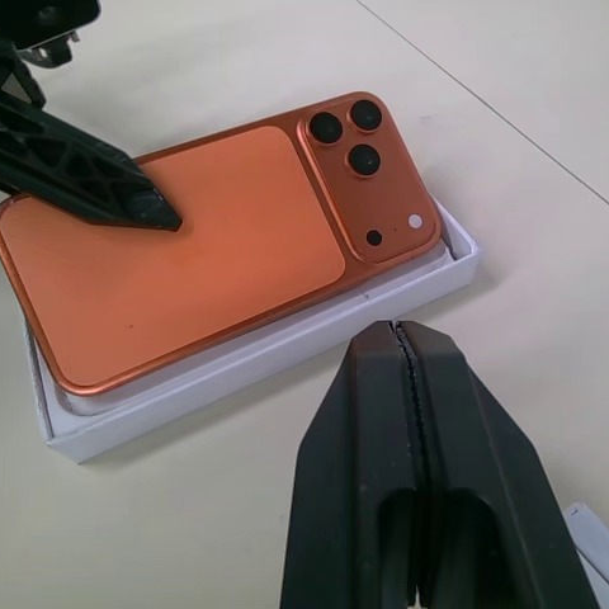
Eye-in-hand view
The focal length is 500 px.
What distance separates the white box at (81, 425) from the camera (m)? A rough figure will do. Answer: about 0.17 meters
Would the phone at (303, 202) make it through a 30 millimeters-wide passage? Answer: no
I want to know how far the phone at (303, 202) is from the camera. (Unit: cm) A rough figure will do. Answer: about 19 centimeters
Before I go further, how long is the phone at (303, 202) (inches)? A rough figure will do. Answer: about 6 inches
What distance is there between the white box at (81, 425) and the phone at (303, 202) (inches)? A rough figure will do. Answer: about 4 inches
